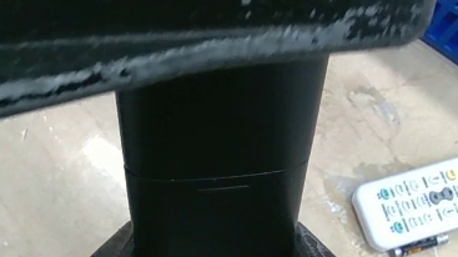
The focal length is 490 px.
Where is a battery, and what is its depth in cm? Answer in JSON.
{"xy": [439, 240], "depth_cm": 35.1}
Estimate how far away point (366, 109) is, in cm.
39.0
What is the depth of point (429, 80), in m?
0.401
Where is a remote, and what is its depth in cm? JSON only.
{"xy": [419, 203], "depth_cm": 34.4}
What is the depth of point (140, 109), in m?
0.092
